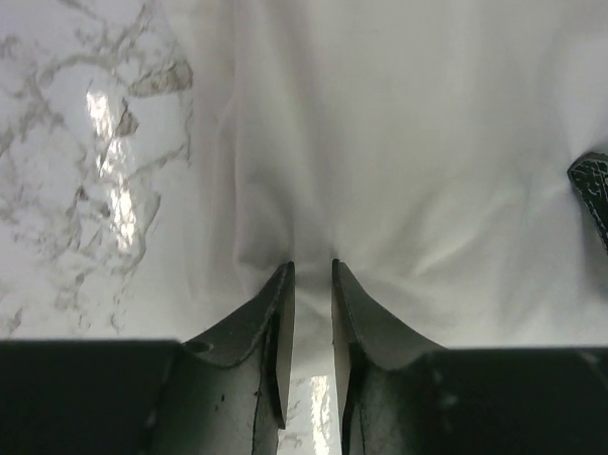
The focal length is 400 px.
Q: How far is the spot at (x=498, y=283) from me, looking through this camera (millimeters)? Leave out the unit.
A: 181
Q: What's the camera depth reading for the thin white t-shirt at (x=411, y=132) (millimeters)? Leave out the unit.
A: 149
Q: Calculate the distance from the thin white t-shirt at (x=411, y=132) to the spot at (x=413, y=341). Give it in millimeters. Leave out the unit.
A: 94
